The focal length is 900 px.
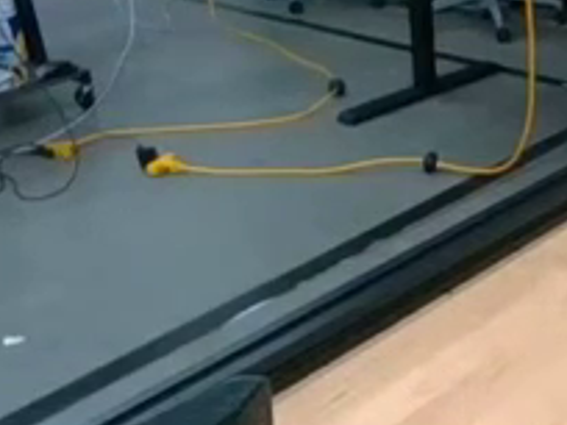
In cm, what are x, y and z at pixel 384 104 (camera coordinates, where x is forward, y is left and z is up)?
(301.8, -34.3, 35.9)

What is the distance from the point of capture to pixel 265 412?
0.352ft

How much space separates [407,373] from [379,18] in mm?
3815

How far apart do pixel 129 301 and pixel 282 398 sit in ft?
5.60

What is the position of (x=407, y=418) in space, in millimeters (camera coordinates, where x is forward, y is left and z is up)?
(359, -50, -83)

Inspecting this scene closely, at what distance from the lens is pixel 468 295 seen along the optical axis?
1.425ft

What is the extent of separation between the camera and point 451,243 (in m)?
0.46

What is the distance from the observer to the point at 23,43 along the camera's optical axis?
3242 mm

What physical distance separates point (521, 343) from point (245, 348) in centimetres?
12.1

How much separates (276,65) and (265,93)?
328 mm

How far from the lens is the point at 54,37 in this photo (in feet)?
13.42

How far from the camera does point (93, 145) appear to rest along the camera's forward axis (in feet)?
9.62

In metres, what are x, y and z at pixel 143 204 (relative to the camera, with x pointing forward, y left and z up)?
(2.509, 0.350, 0.018)

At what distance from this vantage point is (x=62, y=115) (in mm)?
3227

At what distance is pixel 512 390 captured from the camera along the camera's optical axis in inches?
14.26

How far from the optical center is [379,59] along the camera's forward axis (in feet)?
11.53

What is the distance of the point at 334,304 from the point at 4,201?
231.7 cm

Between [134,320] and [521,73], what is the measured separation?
1.87 m
